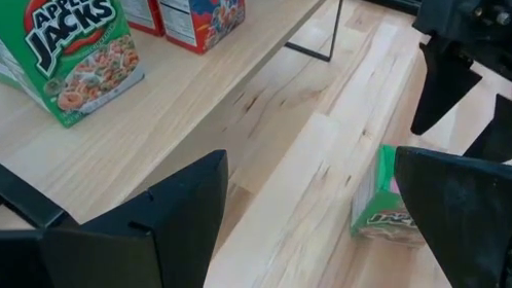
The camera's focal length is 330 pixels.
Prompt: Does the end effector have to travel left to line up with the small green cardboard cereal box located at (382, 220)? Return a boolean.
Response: False

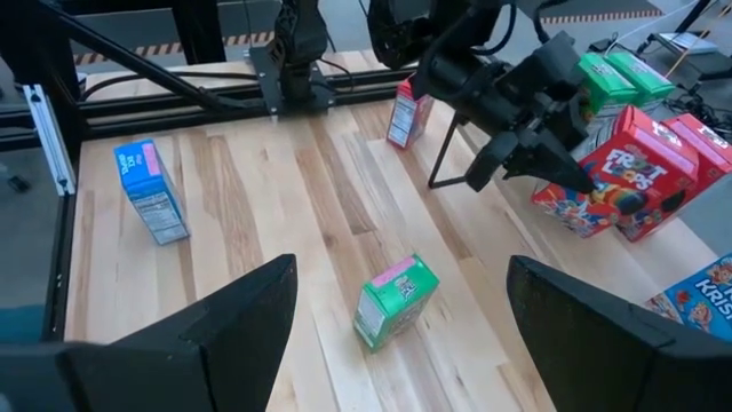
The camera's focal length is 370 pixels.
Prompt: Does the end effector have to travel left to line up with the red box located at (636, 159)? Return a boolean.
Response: False

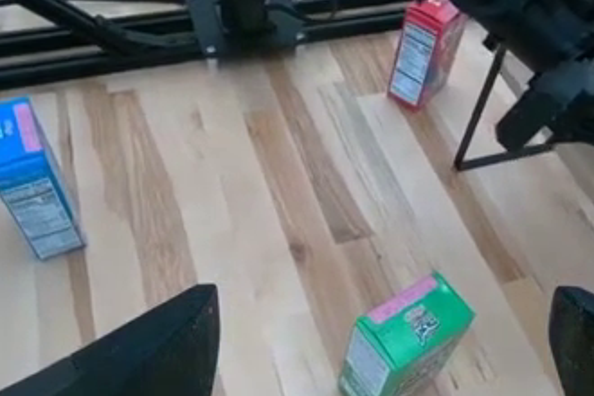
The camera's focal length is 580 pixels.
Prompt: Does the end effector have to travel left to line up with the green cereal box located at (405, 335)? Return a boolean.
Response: False

